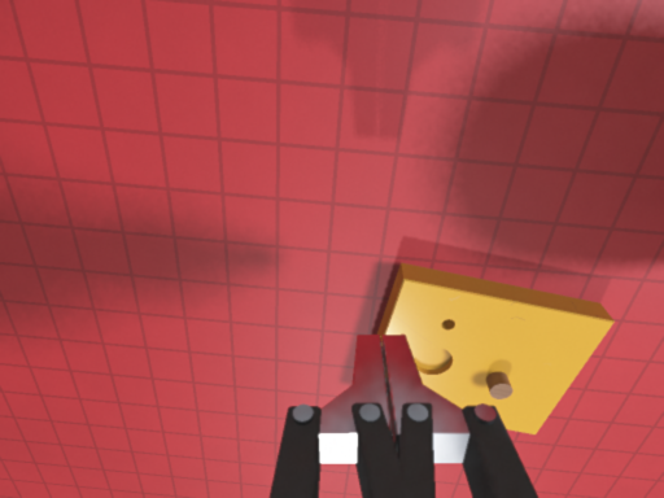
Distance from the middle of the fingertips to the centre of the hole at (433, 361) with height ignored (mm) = 48
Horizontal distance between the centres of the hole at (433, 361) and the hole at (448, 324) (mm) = 20
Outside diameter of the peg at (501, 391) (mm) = 9
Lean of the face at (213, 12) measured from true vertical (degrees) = 90
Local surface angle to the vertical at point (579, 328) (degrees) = 90
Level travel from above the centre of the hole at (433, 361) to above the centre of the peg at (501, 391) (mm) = 29
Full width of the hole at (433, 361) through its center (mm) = 16
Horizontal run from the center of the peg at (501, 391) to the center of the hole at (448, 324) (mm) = 37
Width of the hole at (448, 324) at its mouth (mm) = 5
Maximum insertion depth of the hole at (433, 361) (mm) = 3
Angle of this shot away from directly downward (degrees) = 30
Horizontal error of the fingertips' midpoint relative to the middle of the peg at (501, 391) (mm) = 72
